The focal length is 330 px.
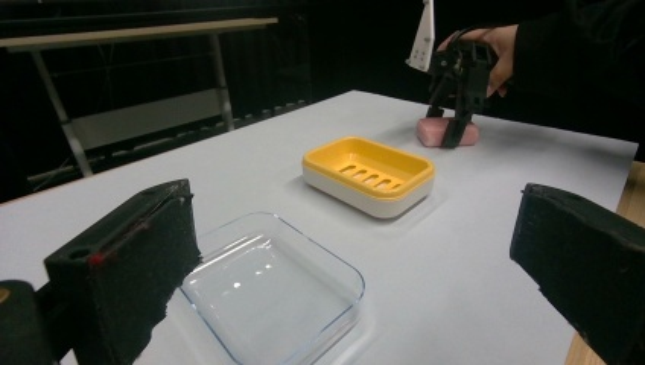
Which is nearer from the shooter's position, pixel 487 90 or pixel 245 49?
pixel 487 90

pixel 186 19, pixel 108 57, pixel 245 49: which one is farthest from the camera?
pixel 245 49

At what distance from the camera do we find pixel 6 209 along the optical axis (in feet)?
1.20

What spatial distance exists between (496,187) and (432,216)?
0.10 m

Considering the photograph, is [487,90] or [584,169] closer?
[584,169]

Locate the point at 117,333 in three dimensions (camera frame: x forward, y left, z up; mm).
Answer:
(61, 38, -28)

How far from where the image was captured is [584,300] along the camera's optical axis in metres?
0.07

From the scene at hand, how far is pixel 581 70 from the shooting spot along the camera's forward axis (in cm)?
37.5

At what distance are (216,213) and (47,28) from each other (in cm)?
121.2

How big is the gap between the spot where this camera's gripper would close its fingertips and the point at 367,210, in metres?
0.21

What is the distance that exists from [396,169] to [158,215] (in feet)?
1.07

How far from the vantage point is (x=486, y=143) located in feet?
1.56

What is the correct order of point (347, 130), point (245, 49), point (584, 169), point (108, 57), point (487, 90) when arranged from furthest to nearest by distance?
point (245, 49)
point (108, 57)
point (347, 130)
point (487, 90)
point (584, 169)

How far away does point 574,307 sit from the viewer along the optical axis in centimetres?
7.4

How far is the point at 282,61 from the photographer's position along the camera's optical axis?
237.0 centimetres

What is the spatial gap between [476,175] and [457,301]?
0.679ft

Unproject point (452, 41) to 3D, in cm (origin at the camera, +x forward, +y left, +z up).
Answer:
(42.0, -16.6, 18.0)

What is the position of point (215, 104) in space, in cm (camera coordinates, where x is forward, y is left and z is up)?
(183.7, 59.9, 43.9)

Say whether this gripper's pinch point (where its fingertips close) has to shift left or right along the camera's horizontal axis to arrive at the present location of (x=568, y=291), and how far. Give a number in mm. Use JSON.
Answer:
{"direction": "right", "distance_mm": 47}

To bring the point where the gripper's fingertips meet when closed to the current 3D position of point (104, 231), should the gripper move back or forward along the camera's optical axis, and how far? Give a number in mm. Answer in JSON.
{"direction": "back", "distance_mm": 49}

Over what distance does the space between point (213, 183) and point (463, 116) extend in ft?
1.08

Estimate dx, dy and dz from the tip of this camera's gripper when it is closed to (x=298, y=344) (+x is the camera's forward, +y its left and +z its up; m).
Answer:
(0.096, 0.025, -0.095)

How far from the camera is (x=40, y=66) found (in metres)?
1.37

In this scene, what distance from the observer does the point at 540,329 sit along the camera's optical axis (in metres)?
0.21

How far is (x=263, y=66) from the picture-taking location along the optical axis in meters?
2.30

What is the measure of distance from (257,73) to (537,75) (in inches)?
83.13

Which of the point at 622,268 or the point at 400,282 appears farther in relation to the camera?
the point at 400,282
